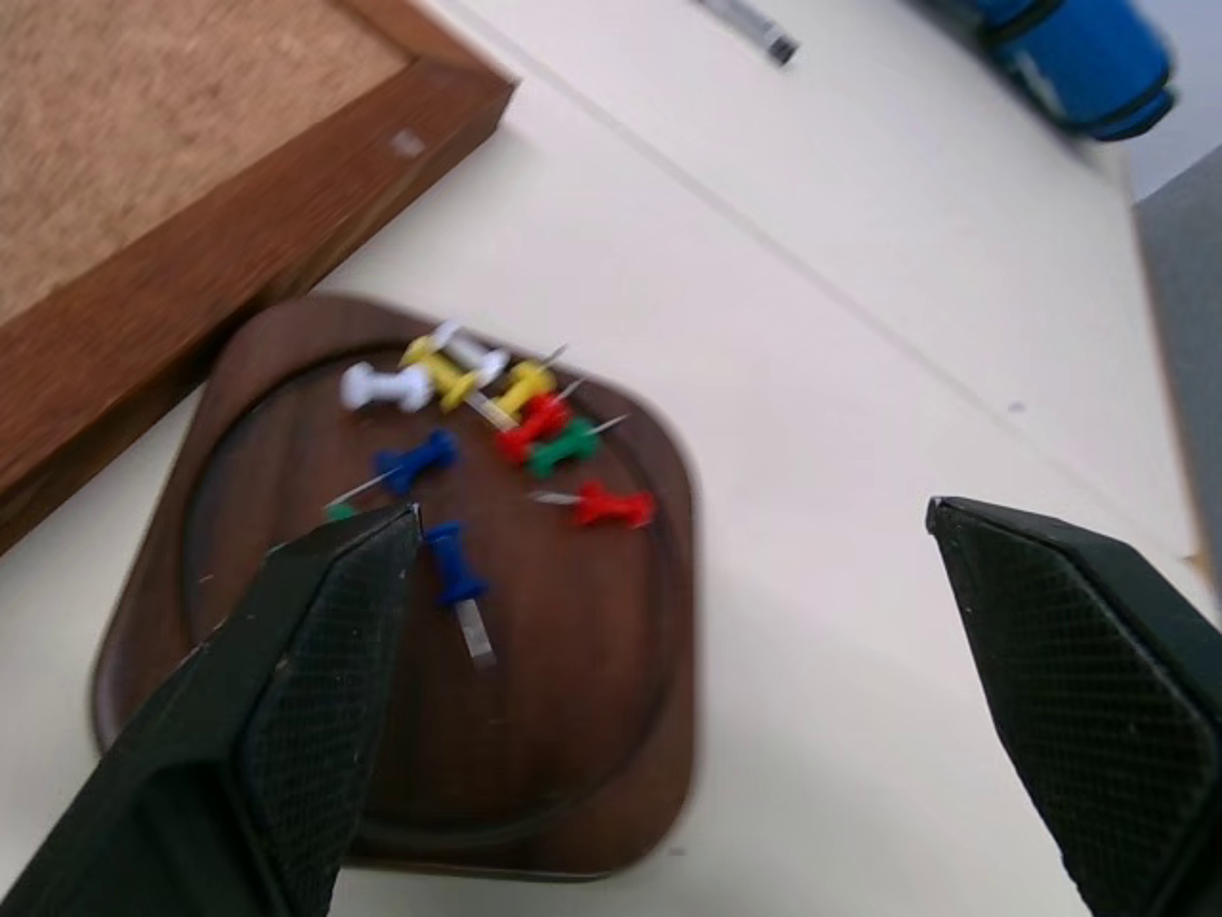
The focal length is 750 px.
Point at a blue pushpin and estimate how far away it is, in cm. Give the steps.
Position in the image: (464, 587)
Edge pixels: (444, 523), (482, 665)
Size in pixels = √((482 - 444)² + (665 - 523)²) = 147 px
True size ≈ 2.7 cm
Distance = focal length · true size / size in pixels = 750 · 2.7 / 147 = 13.8 cm
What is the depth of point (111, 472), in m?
0.122
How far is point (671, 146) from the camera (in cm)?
24.6
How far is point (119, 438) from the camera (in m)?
0.121
